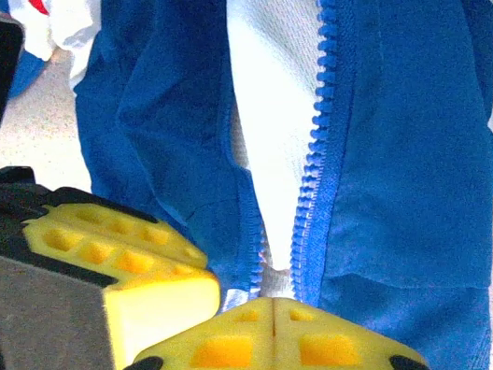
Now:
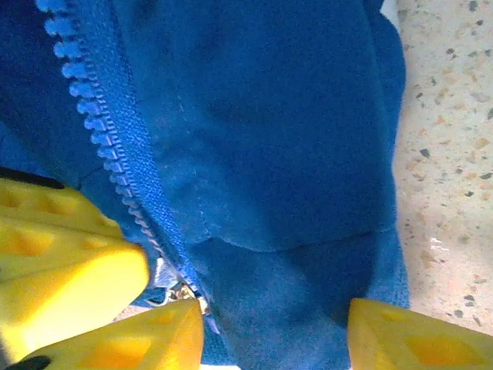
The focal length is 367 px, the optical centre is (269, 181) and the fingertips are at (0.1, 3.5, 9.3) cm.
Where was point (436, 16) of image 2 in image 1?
out of view
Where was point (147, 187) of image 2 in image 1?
[317, 230]
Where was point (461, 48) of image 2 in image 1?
out of view
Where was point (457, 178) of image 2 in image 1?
out of view
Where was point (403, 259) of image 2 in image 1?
[490, 314]
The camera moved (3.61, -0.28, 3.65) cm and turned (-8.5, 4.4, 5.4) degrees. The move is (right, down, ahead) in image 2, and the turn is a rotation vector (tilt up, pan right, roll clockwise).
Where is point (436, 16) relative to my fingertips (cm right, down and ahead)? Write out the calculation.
In image 1: out of view, so can't triangulate
Depth by eye ≈ 9.8 cm
Right of the camera = (x − centre x) × depth ÷ focal length = (436 − 269) × 9.8 ÷ 367 = 4.5 cm
Down from the camera = (y − centre y) × depth ÷ focal length = (16 − 181) × 9.8 ÷ 367 = -4.4 cm
From the fingertips = (right, down, depth) − fingertips = (4.5, -4.4, 9.8) − (0.1, 3.5, 9.3) = (4.4, -7.9, 0.5) cm
Would closing now pinch that exact spot? no
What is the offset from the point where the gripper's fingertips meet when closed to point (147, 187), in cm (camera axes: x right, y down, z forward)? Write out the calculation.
In image 1: (317, 230)
Lens distortion: small
Corrected for the turn = (317, 230) rotated by (8.5, -4.4, -5.4) degrees = (290, 172)
Disparity in x = 290 − 147 = 143 px
Pixels from centre = 290 − 269 = 21 px
Depth = (focal length × move right − pixels from centre × move ahead) ÷ disparity = (367 × 3.61 − 21 × 3.65) ÷ 143 = (1324.87 − 76.65) ÷ 143 = 1248.22 ÷ 143 = 8.7 cm
Right of the camera = (x − centre x) × depth ÷ focal length = (147 − 269) × 8.7 ÷ 367 = -2.9 cm
Down from the camera = (y − centre y) × depth ÷ focal length = (187 − 181) × 8.7 ÷ 367 = 0.1 cm
From the fingertips = (right, down, depth) − fingertips = (-2.9, 0.1, 8.7) − (0.1, 3.5, 9.3) = (-3.0, -3.4, -0.6) cm
Would closing now pinch that exact spot? no
